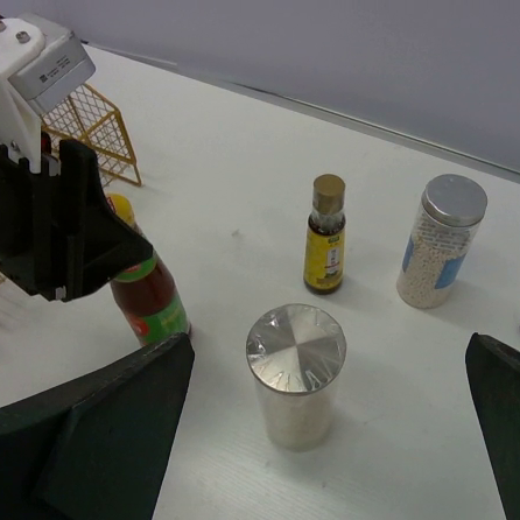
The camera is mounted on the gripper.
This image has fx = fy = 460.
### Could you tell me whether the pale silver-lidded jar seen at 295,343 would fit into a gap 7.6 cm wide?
yes

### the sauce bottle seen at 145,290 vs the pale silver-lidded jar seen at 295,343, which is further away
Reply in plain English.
Looks like the sauce bottle.

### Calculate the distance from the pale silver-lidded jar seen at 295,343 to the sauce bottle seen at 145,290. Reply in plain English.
They're about 14.5 cm apart.

